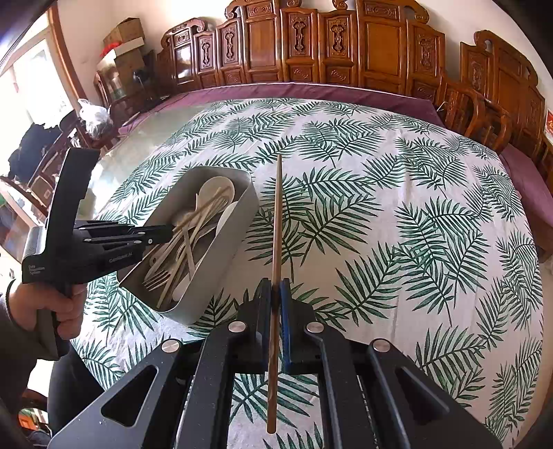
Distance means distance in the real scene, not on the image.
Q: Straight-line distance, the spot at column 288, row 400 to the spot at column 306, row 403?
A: 2 centimetres.
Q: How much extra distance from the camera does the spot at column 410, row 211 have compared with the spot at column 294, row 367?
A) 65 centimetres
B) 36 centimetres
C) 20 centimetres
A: C) 20 centimetres
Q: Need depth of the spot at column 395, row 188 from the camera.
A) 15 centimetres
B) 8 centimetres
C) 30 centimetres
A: C) 30 centimetres
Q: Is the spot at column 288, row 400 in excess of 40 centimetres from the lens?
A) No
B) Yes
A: A) No
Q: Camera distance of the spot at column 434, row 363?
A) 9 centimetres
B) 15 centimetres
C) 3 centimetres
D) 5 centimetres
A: B) 15 centimetres
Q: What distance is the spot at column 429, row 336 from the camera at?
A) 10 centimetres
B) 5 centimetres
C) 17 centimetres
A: C) 17 centimetres
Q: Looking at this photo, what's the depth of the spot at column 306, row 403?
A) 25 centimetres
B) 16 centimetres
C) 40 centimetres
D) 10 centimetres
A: B) 16 centimetres
